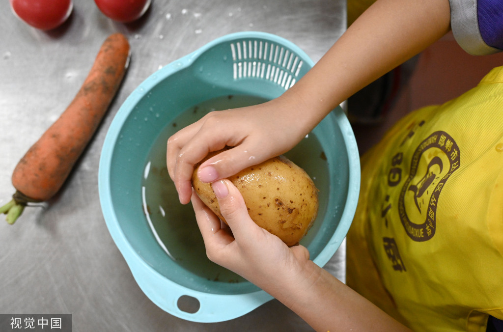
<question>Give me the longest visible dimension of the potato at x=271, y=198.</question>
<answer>~10.1 cm</answer>
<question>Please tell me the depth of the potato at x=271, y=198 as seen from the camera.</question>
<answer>~29.4 cm</answer>
